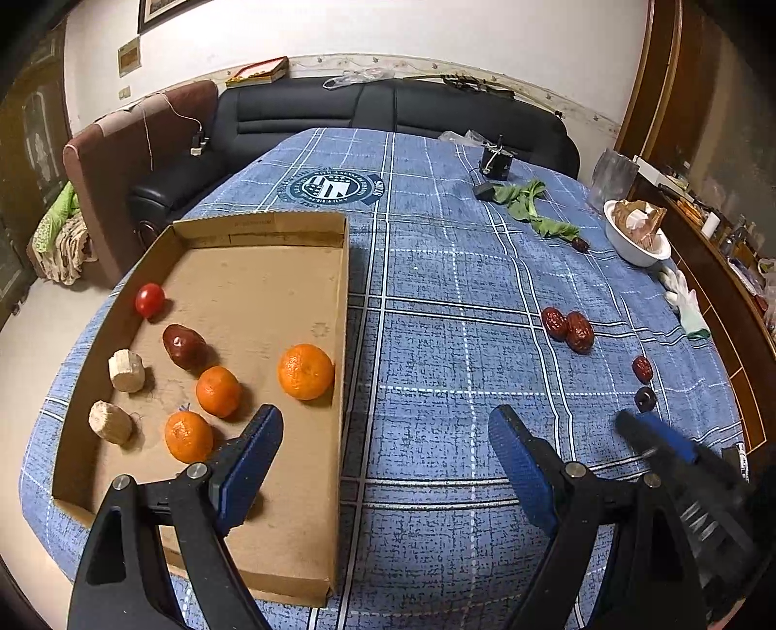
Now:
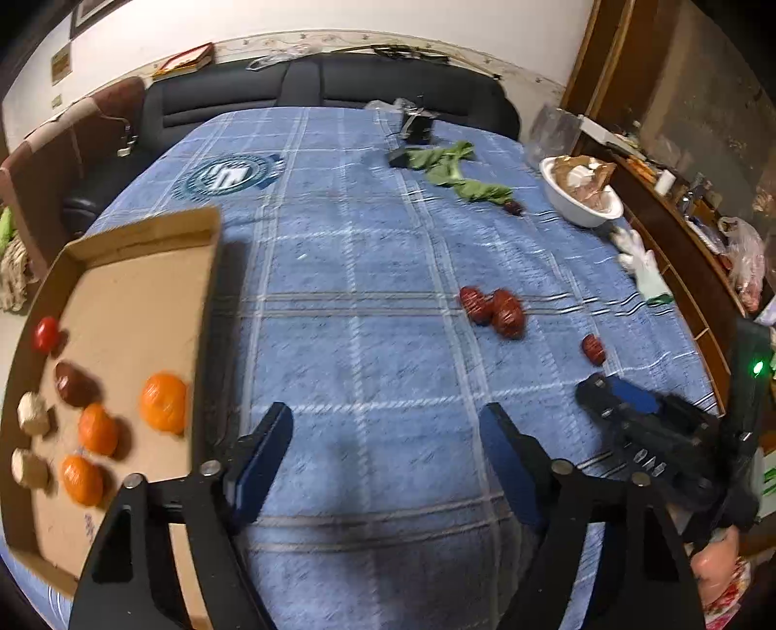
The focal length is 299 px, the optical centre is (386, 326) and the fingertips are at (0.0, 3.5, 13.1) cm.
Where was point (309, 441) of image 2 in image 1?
[429, 416]
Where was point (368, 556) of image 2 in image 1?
[471, 516]
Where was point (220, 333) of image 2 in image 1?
[349, 321]
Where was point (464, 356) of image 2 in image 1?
[545, 363]
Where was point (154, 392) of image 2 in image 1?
[298, 361]
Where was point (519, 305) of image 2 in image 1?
[588, 326]
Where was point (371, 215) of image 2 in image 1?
[469, 241]
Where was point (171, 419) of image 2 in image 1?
[314, 386]
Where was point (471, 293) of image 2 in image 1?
[552, 313]
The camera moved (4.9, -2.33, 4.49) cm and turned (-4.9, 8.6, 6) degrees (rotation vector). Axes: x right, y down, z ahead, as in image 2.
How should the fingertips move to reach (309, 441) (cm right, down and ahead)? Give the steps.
Match in image 1: (429, 416)
Lens distortion: too large to triangulate
Depth: about 15.8 cm
Right of the camera: about -4.4 cm
Down from the camera: about 6.6 cm
From the fingertips = (right, down, depth) - fingertips = (-4.4, 6.6, 15.8) - (0.0, 3.5, 13.1) = (-4.4, 3.1, 2.7) cm
If I closed now, would that point be between the fingertips? no
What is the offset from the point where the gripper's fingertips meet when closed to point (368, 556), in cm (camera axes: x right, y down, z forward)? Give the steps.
Match in image 1: (471, 516)
Lens distortion: too large to triangulate
Depth: about 12.4 cm
Right of the camera: about -0.9 cm
Down from the camera: about 12.3 cm
From the fingertips = (right, down, depth) - fingertips = (-0.9, 12.3, 12.4) - (0.0, 3.5, 13.1) = (-0.9, 8.8, -0.7) cm
If I closed now, would that point be between the fingertips? no
